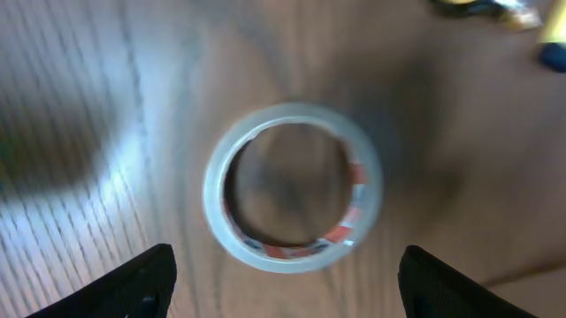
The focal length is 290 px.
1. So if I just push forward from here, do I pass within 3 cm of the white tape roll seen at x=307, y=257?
No.
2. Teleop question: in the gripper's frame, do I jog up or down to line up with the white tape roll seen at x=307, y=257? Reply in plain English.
In gripper coordinates, pointing straight at the white tape roll seen at x=307, y=257 requires the gripper to move down.
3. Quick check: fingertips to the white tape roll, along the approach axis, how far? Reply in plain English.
For the fingertips to be even with the white tape roll, the arm must advance 5 cm.
